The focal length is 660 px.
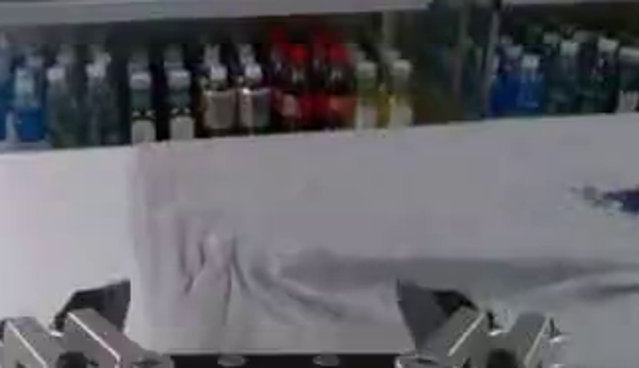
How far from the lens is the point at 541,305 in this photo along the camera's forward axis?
0.32 m

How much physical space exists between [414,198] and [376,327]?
118 mm

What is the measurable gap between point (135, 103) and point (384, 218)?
0.91 metres

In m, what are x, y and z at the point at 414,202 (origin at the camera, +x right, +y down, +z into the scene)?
(0.054, 0.010, 0.396)

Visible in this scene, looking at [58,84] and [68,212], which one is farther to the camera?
[58,84]

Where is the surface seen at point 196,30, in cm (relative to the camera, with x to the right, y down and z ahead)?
(-26.8, -33.3, 138.0)

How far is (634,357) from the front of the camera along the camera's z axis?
11.61 inches

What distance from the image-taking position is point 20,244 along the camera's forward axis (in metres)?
0.33

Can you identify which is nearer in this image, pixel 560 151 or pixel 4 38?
pixel 560 151

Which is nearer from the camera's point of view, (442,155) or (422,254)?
(422,254)

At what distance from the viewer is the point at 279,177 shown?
0.41m

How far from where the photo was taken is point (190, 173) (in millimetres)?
411

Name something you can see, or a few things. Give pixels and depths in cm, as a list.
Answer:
- shirt [463,240]: 36.4 cm

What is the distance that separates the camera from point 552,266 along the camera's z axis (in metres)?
0.35

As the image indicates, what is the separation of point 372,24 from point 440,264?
46.60 inches

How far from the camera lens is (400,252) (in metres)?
0.35

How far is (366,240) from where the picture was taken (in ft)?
1.17

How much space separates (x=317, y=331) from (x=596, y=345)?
0.12 metres
